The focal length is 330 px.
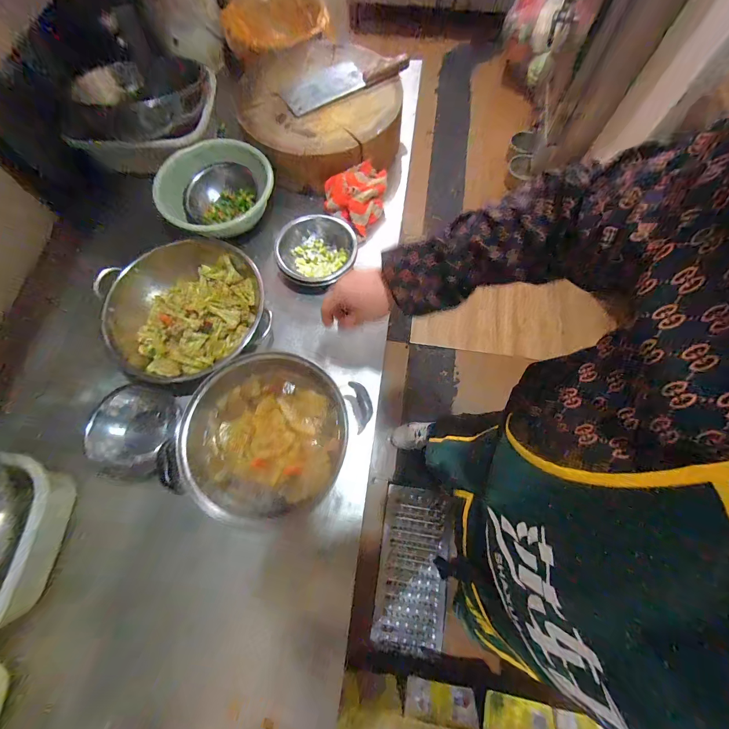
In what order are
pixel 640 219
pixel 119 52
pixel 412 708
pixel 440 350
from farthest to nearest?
pixel 440 350 > pixel 412 708 > pixel 119 52 > pixel 640 219

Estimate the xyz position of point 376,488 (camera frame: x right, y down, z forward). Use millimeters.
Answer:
(50, 501, 1350)

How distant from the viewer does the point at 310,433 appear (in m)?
0.560

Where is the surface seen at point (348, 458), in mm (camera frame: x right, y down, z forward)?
(-29, 168, 597)

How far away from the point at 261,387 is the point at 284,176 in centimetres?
50.3

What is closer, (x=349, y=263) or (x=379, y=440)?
(x=349, y=263)

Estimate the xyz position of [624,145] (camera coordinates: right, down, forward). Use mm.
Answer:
(1155, -972, 1481)

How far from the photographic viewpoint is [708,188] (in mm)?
188

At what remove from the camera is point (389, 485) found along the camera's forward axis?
1.353 m

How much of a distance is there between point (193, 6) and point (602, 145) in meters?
1.784

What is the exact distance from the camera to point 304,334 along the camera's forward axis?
2.315ft

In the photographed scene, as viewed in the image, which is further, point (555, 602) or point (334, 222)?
point (334, 222)

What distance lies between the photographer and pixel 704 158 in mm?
200

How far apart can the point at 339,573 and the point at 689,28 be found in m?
2.271

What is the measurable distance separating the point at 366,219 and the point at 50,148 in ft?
2.317

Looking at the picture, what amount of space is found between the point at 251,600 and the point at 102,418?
0.715 metres

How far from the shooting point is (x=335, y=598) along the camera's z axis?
49.48 inches

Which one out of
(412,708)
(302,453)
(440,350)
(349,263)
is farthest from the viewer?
(440,350)

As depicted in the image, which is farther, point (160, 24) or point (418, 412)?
point (418, 412)

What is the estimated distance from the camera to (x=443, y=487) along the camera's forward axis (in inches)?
52.27

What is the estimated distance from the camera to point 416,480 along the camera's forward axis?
4.437ft

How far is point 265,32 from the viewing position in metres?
1.024

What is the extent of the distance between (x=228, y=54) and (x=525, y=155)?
5.367ft
